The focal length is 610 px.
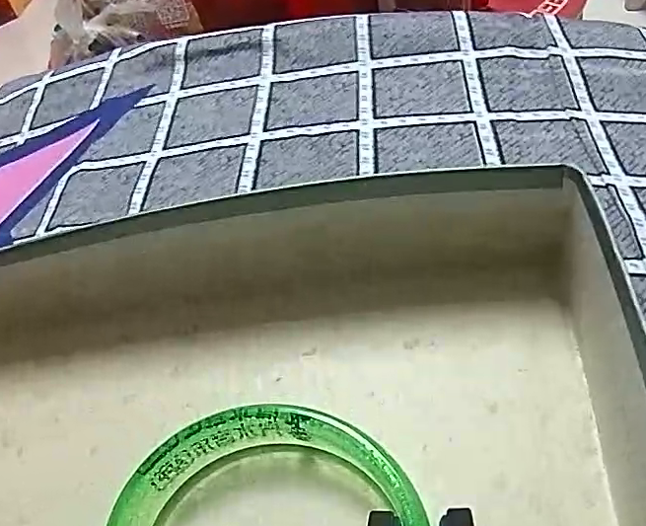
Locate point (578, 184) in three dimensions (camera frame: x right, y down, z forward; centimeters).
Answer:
(6.0, -2.1, 13.6)

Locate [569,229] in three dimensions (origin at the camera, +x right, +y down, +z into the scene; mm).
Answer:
(61, -10, 143)

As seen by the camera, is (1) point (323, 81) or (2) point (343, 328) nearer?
(2) point (343, 328)

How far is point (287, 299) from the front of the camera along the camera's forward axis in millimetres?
164

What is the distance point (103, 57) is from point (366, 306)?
0.227m

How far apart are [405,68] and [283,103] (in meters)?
0.051

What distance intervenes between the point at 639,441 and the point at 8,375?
0.584 ft

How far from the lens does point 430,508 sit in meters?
0.125

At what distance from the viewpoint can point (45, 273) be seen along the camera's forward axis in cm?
16.4

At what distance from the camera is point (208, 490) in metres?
0.137

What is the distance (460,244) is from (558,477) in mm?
63

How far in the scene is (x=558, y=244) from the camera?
148 millimetres

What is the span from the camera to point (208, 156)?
22.9 cm

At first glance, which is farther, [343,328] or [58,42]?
[58,42]

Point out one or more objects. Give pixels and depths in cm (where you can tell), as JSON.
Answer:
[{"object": "tray", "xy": [588, 259], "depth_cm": 13.5}, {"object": "clear green bangle", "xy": [174, 486]}]

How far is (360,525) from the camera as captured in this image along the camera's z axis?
12.5 centimetres

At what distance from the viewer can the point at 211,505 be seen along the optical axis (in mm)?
134

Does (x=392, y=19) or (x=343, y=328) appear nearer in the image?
(x=343, y=328)
